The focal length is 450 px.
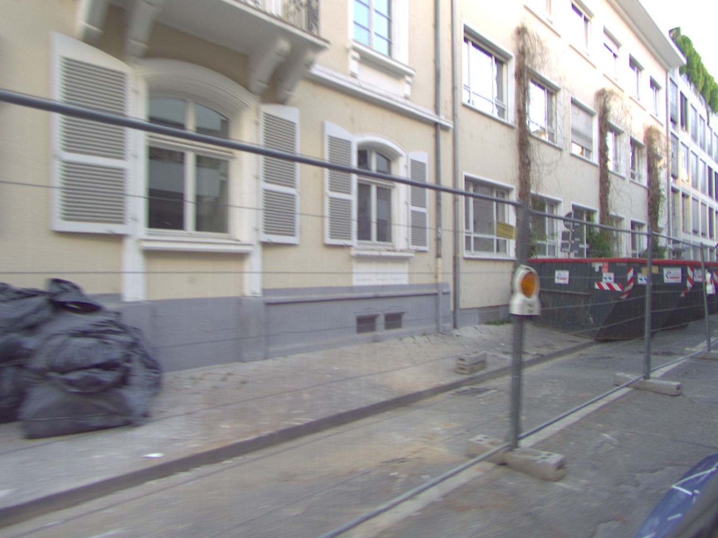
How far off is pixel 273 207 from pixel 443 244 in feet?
16.3

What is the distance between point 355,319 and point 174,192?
4785 millimetres

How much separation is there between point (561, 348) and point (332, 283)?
15.7 ft

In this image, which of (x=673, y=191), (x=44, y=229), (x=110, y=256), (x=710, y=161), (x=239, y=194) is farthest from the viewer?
(x=710, y=161)

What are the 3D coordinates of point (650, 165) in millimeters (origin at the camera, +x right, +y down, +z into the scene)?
(14901, -5120, 24348)

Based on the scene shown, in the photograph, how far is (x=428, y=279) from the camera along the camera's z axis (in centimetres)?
1048

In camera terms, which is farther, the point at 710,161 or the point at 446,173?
the point at 710,161

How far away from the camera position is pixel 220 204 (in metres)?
7.54

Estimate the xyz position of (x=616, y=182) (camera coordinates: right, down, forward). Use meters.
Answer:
(11.20, -3.64, 20.55)

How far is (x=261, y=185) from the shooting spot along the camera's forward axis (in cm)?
713

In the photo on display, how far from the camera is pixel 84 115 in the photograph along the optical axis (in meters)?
1.38

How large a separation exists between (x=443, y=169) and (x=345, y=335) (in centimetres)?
488

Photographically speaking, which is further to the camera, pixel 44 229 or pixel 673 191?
pixel 673 191

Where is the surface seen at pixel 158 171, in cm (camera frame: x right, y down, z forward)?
(-474, -223, 1029)

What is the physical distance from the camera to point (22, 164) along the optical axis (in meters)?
4.88

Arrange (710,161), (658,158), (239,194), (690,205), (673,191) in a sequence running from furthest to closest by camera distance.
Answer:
(710,161) > (690,205) > (673,191) > (658,158) > (239,194)

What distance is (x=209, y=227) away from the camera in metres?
7.86

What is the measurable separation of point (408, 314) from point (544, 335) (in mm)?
3398

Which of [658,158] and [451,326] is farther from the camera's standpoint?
[658,158]

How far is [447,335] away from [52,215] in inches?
312

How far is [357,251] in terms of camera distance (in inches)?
338

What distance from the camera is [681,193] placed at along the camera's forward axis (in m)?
29.8

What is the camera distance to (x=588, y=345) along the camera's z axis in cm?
1016
